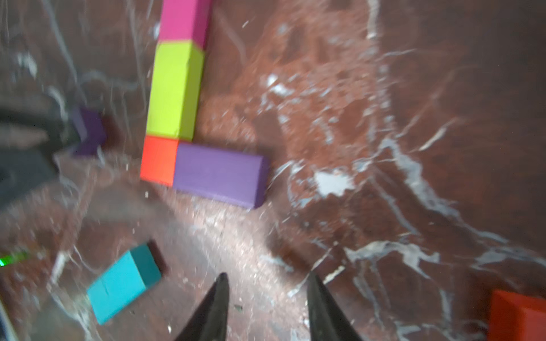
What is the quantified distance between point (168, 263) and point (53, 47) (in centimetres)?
24.2

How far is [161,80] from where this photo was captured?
0.435ft

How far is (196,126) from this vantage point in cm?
14.1

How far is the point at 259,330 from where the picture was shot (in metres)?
0.123

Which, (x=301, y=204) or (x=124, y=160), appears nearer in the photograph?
(x=301, y=204)

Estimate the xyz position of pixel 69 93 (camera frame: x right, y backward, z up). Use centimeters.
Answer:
(-19.5, -18.9, 7.2)

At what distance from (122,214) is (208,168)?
104mm

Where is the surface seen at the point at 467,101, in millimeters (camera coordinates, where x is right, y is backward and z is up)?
(96, -92, 31)

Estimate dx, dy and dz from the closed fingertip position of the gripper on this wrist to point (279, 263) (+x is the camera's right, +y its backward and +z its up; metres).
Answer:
(0.007, -0.025, -0.003)

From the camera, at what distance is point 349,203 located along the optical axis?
10.8 centimetres

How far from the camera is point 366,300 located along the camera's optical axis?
0.104m

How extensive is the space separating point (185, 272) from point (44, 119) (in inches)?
5.18

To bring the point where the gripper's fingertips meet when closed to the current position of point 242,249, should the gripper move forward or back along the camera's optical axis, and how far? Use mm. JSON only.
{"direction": "forward", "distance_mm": 33}

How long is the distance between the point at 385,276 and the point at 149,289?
170 millimetres

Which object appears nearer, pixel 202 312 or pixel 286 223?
pixel 202 312

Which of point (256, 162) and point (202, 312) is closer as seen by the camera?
point (202, 312)

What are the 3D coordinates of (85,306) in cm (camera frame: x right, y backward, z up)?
(-16.9, -17.8, -11.7)

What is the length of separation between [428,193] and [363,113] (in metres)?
0.050

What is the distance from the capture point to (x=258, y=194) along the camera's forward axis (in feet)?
0.368

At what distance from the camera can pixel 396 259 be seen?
10.0 centimetres

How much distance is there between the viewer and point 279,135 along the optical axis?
12.1 centimetres

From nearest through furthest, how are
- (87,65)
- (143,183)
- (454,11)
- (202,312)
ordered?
1. (202,312)
2. (454,11)
3. (143,183)
4. (87,65)

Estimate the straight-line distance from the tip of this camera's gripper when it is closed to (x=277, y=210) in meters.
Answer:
0.038

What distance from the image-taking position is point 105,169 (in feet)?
0.562

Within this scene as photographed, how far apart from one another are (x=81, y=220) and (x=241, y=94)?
0.623 feet

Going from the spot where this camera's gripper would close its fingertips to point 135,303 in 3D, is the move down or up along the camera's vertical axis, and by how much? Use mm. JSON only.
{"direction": "down", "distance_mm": 52}

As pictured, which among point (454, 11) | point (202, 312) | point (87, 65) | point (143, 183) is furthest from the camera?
point (87, 65)
